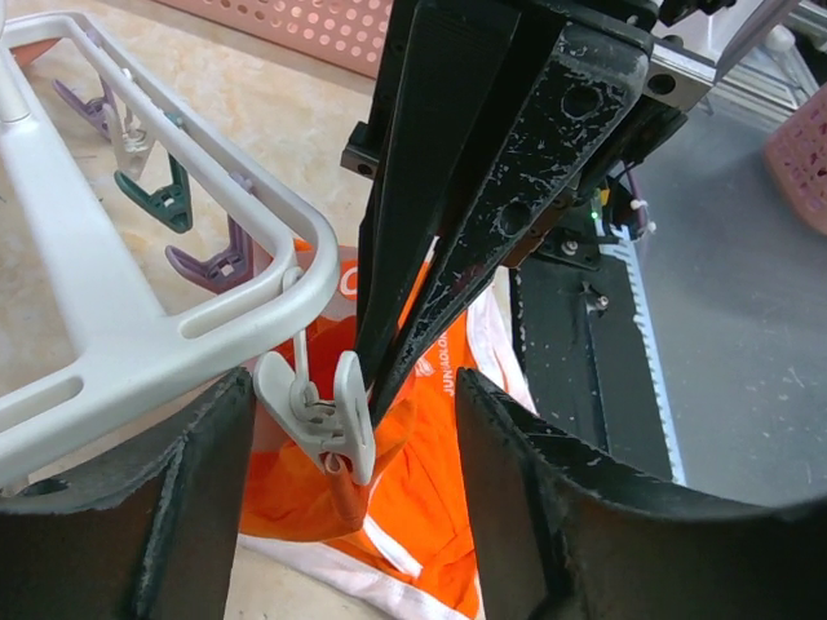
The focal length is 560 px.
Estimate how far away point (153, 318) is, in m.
0.146
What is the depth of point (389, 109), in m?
0.167
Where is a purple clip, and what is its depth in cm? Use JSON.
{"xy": [88, 109], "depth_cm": 39.3}
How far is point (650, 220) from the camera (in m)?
0.552
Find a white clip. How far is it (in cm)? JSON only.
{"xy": [327, 426], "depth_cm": 15.5}
